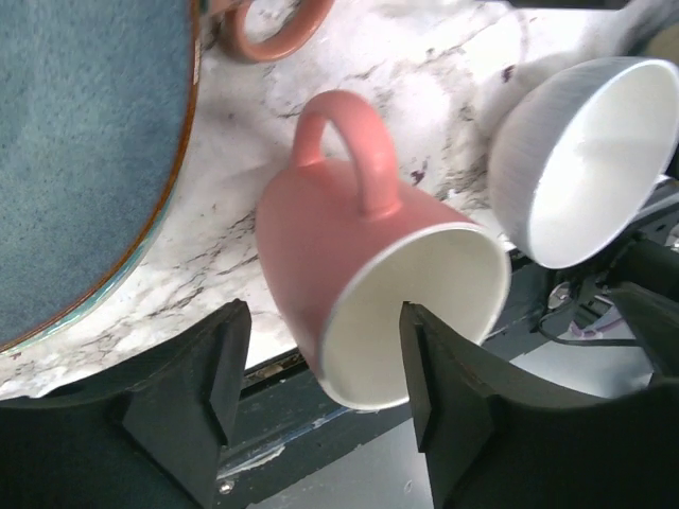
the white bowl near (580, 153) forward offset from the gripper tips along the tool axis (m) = 0.150
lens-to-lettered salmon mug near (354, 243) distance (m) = 0.130
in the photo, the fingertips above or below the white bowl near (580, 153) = below
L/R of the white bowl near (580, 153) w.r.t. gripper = right
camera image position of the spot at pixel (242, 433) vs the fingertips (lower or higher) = lower
